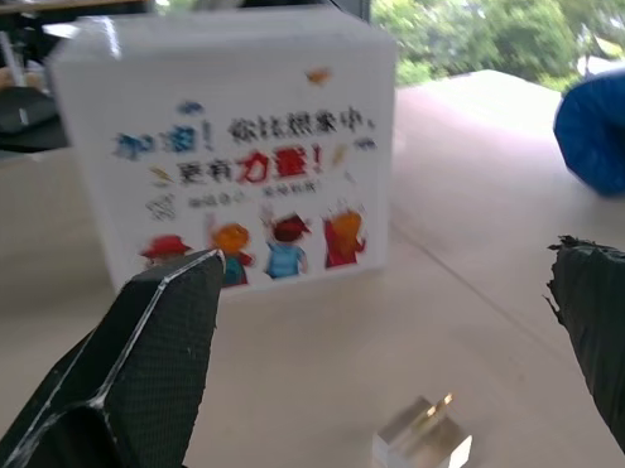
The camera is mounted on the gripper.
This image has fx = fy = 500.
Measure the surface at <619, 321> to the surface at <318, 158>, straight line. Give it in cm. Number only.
21.2
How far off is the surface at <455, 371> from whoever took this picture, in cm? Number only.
25.9
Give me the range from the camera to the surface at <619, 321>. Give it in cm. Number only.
7.6
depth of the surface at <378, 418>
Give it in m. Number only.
0.235
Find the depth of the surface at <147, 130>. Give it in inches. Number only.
9.7
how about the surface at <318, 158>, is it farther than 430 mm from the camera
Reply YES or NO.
NO
